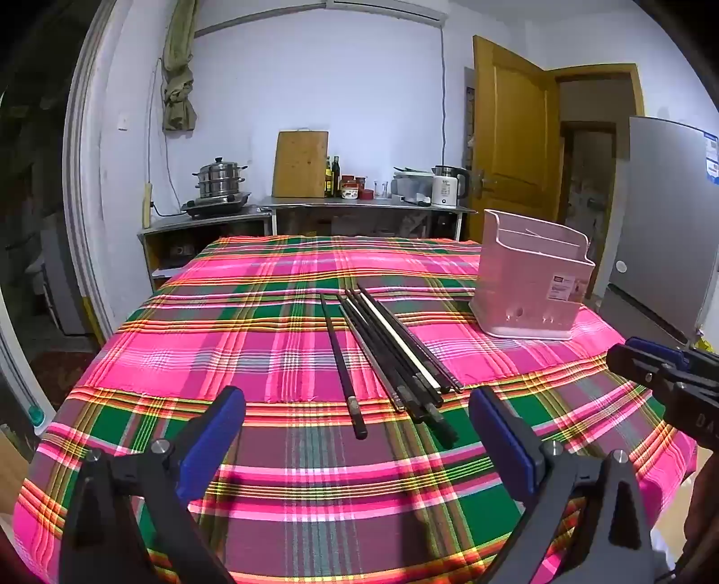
(1) If you measured from the camera, would the wooden door at (512, 130) or the plaid tablecloth at (234, 314) be closer?
Solution: The plaid tablecloth.
(2) If you measured from the camera, would the pink utensil basket at (534, 279) or the point at (441, 440) be closer?
Solution: The point at (441, 440).
(3) If you measured from the camera, would the point at (360, 403) or the single black chopstick at (341, 364) be closer?
Solution: The point at (360, 403).
